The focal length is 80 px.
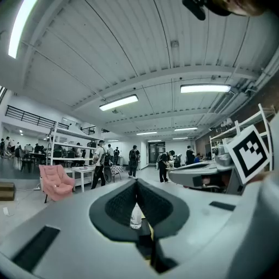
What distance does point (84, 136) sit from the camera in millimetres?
2752

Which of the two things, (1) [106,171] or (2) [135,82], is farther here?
(1) [106,171]

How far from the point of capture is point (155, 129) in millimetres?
5155

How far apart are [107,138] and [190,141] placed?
224.06 inches

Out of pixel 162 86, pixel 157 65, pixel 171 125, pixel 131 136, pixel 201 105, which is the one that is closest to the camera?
pixel 157 65

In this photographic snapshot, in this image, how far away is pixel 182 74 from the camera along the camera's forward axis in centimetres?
129.3

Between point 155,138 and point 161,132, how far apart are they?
21.05 inches

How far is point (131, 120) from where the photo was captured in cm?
364.6

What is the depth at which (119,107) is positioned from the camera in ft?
9.267

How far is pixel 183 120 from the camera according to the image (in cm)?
390.7

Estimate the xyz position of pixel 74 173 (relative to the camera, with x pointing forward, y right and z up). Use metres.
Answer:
(1.936, -1.925, -1.033)

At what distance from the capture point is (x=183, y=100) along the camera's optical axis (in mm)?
2412

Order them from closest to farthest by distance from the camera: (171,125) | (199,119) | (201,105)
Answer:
(201,105), (199,119), (171,125)

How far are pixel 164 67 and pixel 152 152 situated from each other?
15.002 ft

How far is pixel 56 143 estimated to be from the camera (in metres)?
1.615

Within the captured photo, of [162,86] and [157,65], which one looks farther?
[162,86]

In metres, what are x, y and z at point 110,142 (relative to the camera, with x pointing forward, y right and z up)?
(5.826, -2.145, -0.185)

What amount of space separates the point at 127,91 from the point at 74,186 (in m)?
3.227

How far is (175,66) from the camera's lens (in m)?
1.304

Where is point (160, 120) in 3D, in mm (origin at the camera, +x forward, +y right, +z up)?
(3889, 1021, 935)

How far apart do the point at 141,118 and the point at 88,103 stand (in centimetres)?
215.6

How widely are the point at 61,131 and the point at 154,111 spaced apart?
3.419m

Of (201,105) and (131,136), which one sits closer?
(201,105)
